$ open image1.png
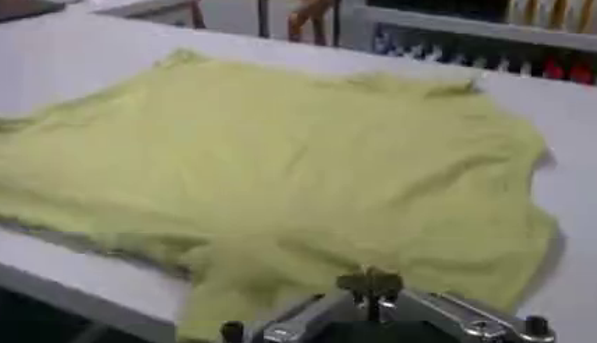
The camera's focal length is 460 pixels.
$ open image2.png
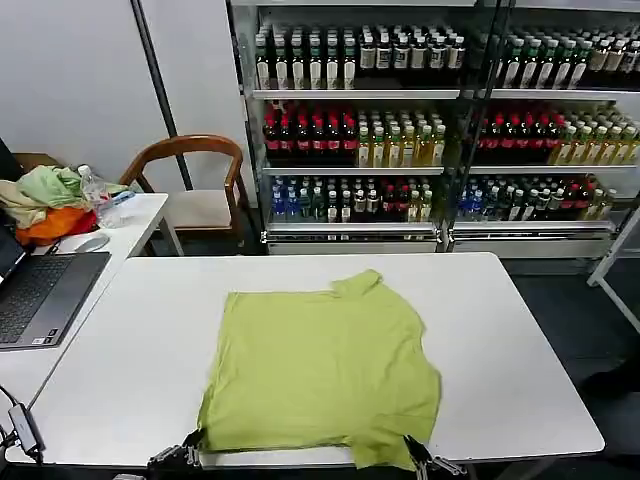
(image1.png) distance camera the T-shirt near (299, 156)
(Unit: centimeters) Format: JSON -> {"value_cm": 44.4}
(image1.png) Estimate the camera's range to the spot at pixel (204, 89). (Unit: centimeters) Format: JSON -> {"value_cm": 60.7}
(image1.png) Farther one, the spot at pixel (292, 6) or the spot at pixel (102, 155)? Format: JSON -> {"value": "spot at pixel (292, 6)"}
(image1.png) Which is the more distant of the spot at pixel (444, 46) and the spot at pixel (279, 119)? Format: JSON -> {"value": "spot at pixel (444, 46)"}
